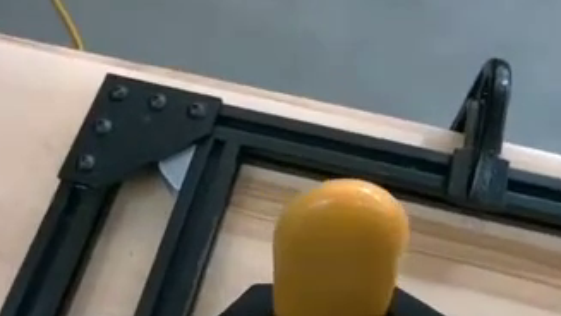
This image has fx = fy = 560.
Give me the direct distance from the spoon at <330, 272> to pixel <416, 93>. Tell me briefly. ~140.4 centimetres
the depth at the clamp at <479, 141>? Tell me briefly. It's about 25.8 centimetres away.
The spoon at <330, 272>: less than 20 centimetres from camera? Return a boolean. true
Pick the farther one: pixel <551, 42> or pixel <506, 232>. Tell me briefly. That would be pixel <551, 42>.
how far between pixel <172, 4> and the clamp at <479, 141>
Tell me briefly. 147.2 centimetres or so.
